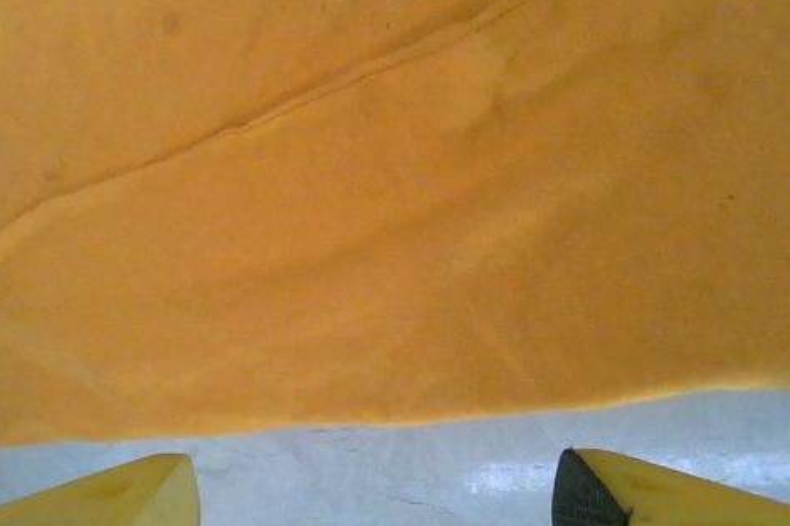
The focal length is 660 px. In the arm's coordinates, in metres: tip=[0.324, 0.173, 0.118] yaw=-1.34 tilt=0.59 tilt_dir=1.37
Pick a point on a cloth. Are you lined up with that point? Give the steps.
Cloth: pixel (236, 133)
Spot straight below the gripper: (573, 291)
Offset right in the picture: about -0.119 m
Offset up in the picture: about 0.040 m
Picture right, in the arm's axes = (cos(yaw), sin(yaw)) = (cos(-1.34), sin(-1.34)) = (0.229, -0.973)
Picture up, in the arm's axes = (-sin(yaw), cos(yaw)) = (0.973, 0.229)
Move = offset right * picture right + offset up * picture up = -0.119 * (0.229, -0.973) + 0.040 * (0.973, 0.229) = (0.012, 0.125) m
Target = tip + move = (0.324, 0.173) + (0.012, 0.125) = (0.336, 0.298) m
Length of the move = sqrt(0.012^2 + 0.125^2) = 0.126 m
Lined up (within 0.02 m)? 0.126 >= 0.02, so no
